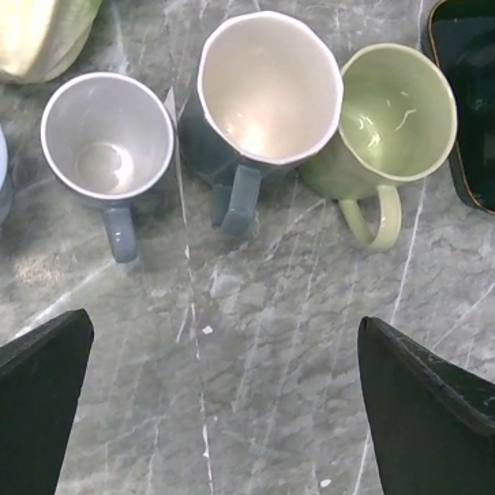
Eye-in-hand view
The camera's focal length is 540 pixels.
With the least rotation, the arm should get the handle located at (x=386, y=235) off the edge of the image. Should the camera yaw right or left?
Left.
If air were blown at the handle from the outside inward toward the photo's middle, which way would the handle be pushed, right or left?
Left.
